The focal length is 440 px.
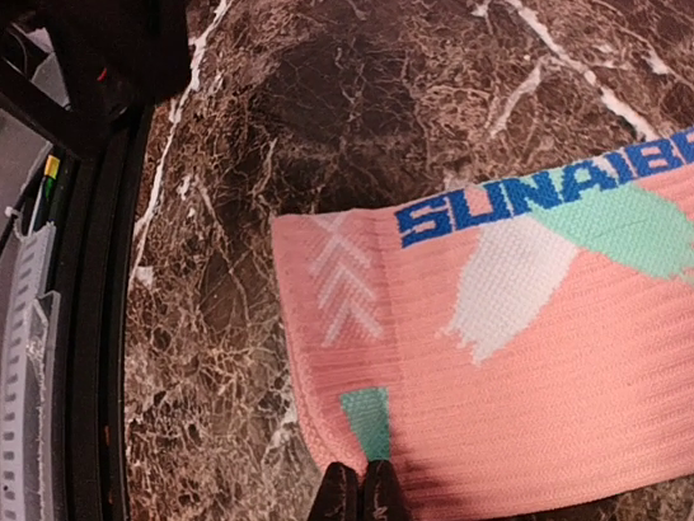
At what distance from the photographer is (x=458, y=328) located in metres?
0.100

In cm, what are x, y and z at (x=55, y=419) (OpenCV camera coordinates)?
(-13.7, 7.4, 16.3)

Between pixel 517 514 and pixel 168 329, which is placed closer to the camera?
pixel 517 514

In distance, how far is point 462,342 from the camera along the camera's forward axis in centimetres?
9.8

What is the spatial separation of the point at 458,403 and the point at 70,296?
19.2cm

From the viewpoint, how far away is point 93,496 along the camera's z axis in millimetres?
139

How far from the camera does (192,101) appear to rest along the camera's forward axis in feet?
0.670

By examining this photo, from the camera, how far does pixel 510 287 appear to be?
0.321 ft

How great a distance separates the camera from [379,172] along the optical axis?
13.6cm

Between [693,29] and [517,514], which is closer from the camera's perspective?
[517,514]

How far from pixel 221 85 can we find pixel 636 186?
18.4cm

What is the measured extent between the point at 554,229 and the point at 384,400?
5.9cm

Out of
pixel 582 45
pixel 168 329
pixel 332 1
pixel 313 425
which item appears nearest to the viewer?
pixel 313 425

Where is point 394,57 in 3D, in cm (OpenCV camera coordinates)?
(1.8, -7.8, 15.4)

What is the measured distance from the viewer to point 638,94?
0.107m

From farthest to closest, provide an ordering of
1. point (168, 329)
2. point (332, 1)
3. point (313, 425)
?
point (332, 1), point (168, 329), point (313, 425)

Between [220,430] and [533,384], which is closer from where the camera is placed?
[533,384]

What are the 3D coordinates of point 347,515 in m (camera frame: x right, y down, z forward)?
(0.000, 0.048, 0.073)

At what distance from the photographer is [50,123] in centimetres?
10.6

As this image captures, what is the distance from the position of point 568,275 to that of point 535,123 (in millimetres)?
52

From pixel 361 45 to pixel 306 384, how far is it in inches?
5.32

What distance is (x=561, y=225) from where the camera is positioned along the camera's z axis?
97mm

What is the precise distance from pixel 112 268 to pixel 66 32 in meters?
0.125
